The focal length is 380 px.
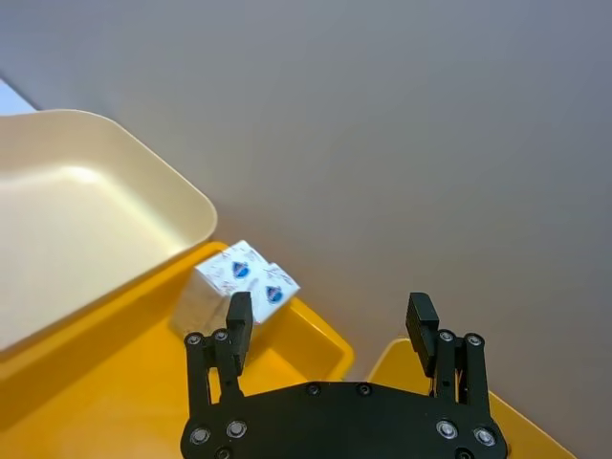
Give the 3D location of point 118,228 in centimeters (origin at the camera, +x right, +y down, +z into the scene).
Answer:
(-22.1, -0.2, 43.6)

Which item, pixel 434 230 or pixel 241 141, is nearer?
pixel 434 230

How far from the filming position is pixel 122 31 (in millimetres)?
392

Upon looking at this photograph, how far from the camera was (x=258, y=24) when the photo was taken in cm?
30.5

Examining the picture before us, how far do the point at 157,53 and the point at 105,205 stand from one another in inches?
7.55

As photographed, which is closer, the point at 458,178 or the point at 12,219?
the point at 458,178

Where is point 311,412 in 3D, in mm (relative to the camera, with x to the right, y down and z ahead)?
(1, 55, 113)

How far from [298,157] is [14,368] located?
0.252m

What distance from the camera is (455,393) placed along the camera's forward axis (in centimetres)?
13.1

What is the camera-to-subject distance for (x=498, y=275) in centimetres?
27.5

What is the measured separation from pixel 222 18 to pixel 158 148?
0.172 metres

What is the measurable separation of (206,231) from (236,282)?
0.115 metres

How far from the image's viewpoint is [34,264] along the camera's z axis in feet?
1.198

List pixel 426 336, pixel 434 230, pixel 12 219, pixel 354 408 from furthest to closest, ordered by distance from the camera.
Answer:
pixel 12 219
pixel 434 230
pixel 426 336
pixel 354 408

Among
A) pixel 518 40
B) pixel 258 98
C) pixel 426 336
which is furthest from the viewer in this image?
pixel 258 98

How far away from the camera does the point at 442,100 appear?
9.95 inches

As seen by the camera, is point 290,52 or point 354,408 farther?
point 290,52

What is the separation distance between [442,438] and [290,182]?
0.267 meters

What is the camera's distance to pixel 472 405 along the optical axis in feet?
0.399

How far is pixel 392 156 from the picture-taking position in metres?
0.285

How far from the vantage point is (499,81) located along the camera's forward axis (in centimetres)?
23.1

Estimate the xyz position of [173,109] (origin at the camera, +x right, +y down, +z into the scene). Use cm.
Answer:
(-14.1, -12.7, 39.4)

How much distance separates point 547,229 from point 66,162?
0.515m
